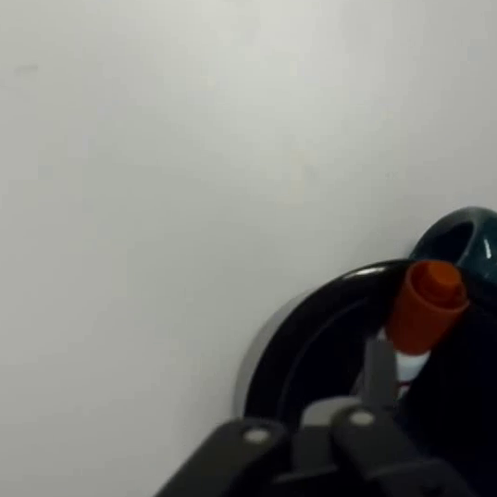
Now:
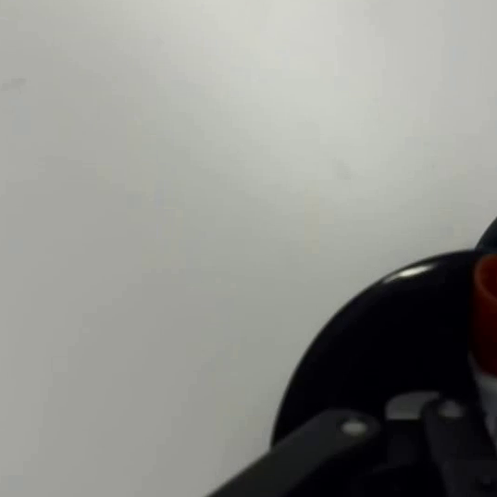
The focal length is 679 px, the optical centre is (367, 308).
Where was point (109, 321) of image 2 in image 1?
[100, 289]
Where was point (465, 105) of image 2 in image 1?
[418, 127]
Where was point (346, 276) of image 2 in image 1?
[306, 266]
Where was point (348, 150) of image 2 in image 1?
[316, 158]
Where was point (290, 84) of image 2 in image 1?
[270, 96]
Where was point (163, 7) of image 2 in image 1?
[164, 16]
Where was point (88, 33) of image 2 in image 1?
[95, 33]
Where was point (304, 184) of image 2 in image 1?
[276, 184]
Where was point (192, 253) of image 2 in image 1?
[176, 236]
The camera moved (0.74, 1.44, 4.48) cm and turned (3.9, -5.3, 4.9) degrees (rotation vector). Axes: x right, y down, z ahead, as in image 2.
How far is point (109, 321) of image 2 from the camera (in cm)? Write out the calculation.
Same point in image 1: (100, 289)
Lens distortion: small
Without the rotation = (100, 289) rotated by (-3.9, 5.3, -4.9) degrees = (171, 355)
Shift in x = 171 − 109 = 62 px
Pixels from centre = 171 − 367 = -196 px
Depth = (focal length × move right − pixels from centre × move ahead) / shift = (679 × 0.74 − (-196) × 4.48) / 62 = (502.46 − (-878.08)) / 62 = 1380.54 / 62 = 22.3 cm
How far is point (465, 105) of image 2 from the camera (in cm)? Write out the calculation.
Same point in image 1: (418, 127)
Lens distortion: small
Without the rotation = (418, 127) rotated by (-3.9, 5.3, -4.9) degrees = (467, 168)
Shift in y = 168 − 105 = 63 px
Pixels from centre = 168 − 308 = -140 px
Depth = (focal length × move down − pixels from centre × move ahead) / shift = (679 × 1.44 − (-140) × 4.48) / 63 = (977.76 − (-627.2)) / 63 = 1604.96 / 63 = 25.5 cm
